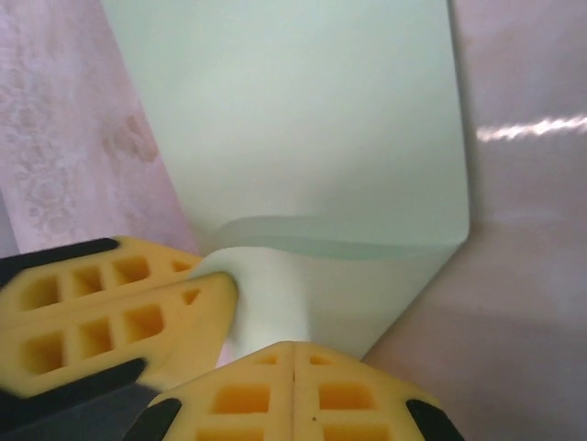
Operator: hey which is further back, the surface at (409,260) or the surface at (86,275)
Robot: The surface at (86,275)
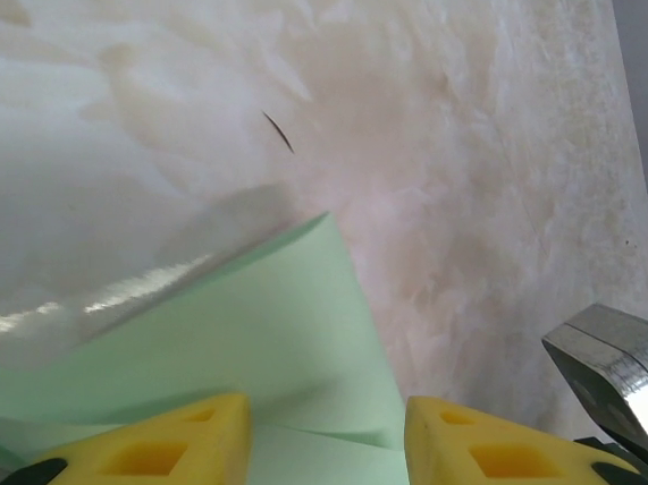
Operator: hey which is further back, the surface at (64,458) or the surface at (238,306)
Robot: The surface at (238,306)
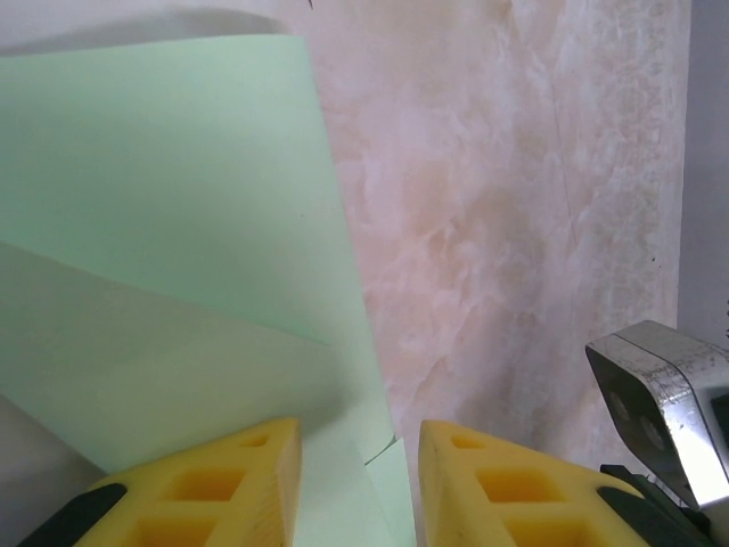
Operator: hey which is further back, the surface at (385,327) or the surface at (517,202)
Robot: The surface at (517,202)
